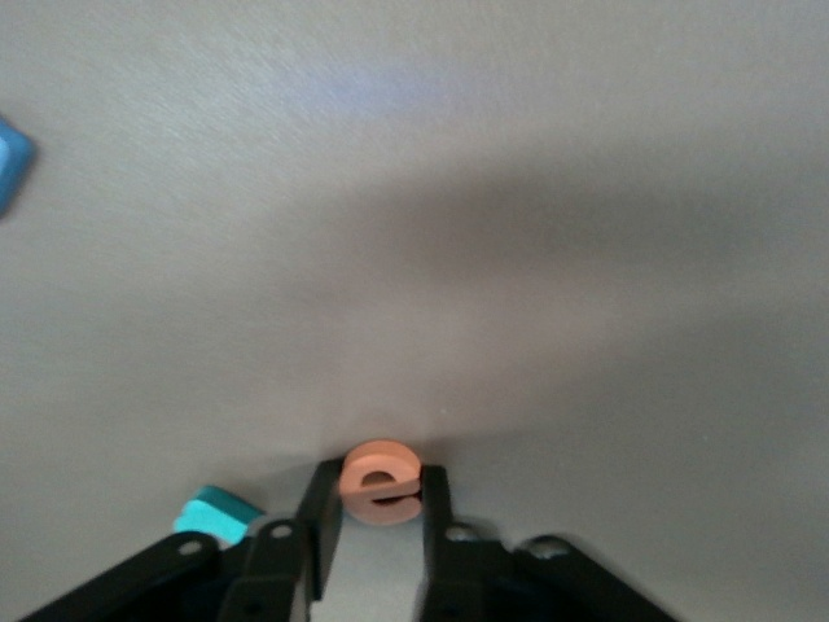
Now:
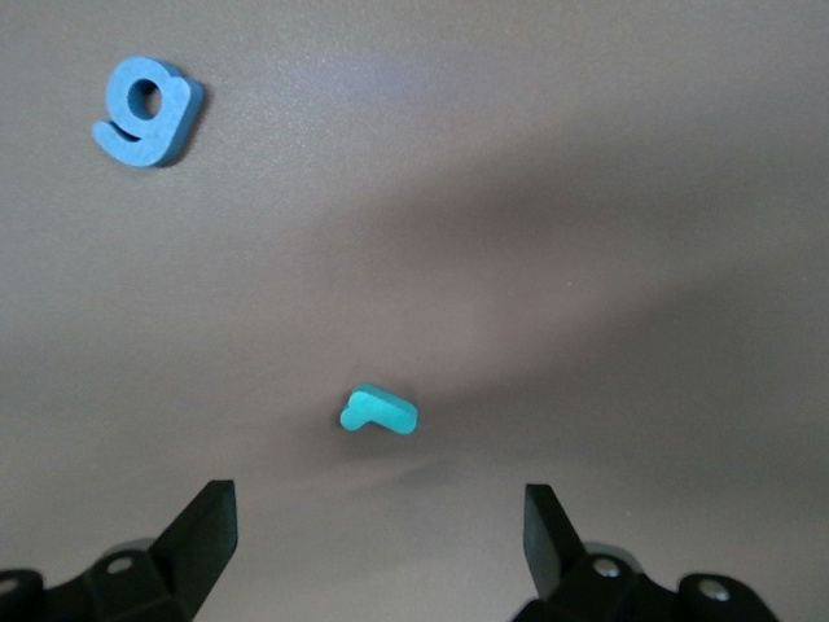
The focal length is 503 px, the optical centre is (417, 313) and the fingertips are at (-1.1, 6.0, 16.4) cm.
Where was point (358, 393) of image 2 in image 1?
[195, 501]
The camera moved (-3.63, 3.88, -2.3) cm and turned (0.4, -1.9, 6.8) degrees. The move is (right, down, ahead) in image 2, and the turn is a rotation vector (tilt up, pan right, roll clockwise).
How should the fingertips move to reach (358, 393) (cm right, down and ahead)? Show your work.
In image 1: (195, 501)
Lens distortion: small
With the camera's turn undone = (195, 501) rotated by (-0.4, 1.9, -6.8) degrees = (238, 526)
Shift in y = 526 - 393 = 133 px
Pixels from centre = 526 - 313 = 213 px
Depth = (focal length · move down - pixels from centre · move ahead) / shift = (503 · 3.88 - 213 · (-2.3)) / 133 = (1951.64 - (-489.9)) / 133 = 2441.54 / 133 = 18.4 cm
Right of the camera = (x - centre x) · depth / focal length = (358 - 417) · 18.4 / 503 = -2.2 cm
Down from the camera = (y - centre y) · depth / focal length = (393 - 313) · 18.4 / 503 = 2.9 cm
From the fingertips = (right, down, depth) - fingertips = (-2.2, 2.9, 18.4) - (-1.1, 6.0, 16.4) = (-1.1, -3.1, 2.0) cm
If I closed now, would that point be between the fingertips? no
